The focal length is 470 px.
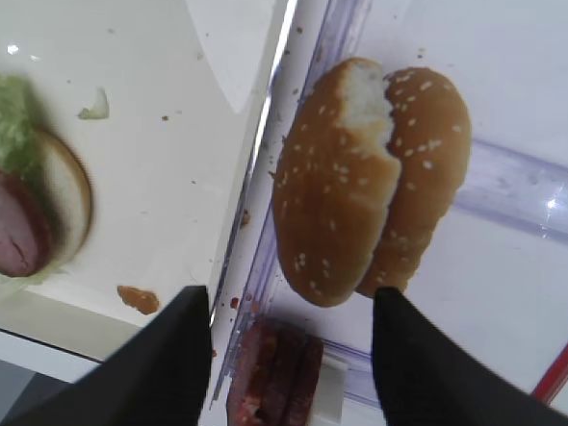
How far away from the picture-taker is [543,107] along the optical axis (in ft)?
0.64

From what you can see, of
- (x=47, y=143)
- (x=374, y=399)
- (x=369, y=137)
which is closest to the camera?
(x=369, y=137)

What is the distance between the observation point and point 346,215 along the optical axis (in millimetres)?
127

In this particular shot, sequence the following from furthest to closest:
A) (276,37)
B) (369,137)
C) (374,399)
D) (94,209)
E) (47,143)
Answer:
(374,399)
(94,209)
(47,143)
(276,37)
(369,137)

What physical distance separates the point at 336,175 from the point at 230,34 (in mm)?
105

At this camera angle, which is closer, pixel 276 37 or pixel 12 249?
pixel 276 37

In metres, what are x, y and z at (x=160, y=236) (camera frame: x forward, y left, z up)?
(0.253, 0.066, -0.012)

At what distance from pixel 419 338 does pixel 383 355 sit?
0.02m

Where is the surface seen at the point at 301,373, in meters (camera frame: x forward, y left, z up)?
(0.225, -0.008, -0.075)

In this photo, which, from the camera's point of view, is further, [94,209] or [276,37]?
[94,209]

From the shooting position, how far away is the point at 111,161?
0.24m

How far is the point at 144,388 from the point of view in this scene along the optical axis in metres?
0.08

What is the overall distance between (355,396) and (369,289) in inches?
5.87

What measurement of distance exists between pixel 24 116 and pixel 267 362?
0.513 feet

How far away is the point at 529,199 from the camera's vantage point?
21.2 cm

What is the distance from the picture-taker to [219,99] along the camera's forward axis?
0.701 ft

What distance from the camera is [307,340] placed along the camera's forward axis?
24.3 cm

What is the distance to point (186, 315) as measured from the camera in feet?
0.33

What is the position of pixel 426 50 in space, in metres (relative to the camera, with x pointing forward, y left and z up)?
(0.191, -0.059, 0.067)

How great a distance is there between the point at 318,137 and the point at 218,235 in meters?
0.12

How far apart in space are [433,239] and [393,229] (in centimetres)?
9.6

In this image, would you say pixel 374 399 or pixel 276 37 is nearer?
pixel 276 37

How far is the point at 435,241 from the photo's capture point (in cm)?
23.0
